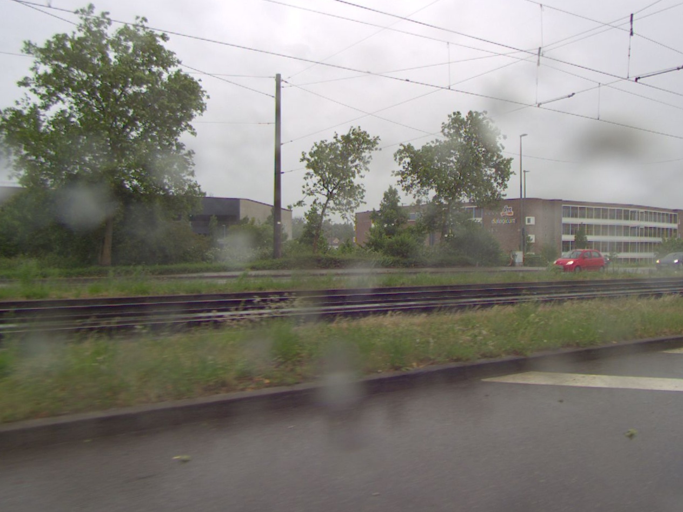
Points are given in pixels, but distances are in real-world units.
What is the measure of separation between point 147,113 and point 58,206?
6947 millimetres

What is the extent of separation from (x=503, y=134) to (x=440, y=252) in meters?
9.25

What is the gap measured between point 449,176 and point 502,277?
1915 centimetres

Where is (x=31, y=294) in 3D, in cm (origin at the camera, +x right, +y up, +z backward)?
(-671, -79, -1165)

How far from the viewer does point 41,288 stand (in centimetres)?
1205

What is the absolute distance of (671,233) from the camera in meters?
70.6

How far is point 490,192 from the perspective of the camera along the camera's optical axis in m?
39.2

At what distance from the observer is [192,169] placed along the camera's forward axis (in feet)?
94.8

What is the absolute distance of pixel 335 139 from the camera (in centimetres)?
3384

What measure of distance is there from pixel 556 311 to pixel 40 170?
2434 centimetres

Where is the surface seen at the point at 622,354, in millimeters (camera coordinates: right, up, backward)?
(3797, -1284, -7170)

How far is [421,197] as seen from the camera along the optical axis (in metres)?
40.6

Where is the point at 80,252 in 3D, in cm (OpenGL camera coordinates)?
(-1675, 25, -3448)

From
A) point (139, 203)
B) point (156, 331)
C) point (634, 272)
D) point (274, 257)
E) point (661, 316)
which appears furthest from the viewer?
point (274, 257)

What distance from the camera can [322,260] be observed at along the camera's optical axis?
111ft

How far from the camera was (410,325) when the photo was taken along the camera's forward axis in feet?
24.5

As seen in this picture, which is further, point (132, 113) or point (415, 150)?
point (415, 150)

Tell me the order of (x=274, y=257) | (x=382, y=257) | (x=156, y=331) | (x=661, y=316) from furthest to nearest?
(x=382, y=257), (x=274, y=257), (x=661, y=316), (x=156, y=331)

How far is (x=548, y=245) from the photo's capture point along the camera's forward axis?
3090 inches

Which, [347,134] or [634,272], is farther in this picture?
[347,134]

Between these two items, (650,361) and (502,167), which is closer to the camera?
(650,361)

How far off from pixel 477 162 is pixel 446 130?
477 centimetres

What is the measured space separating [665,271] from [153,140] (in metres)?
27.2
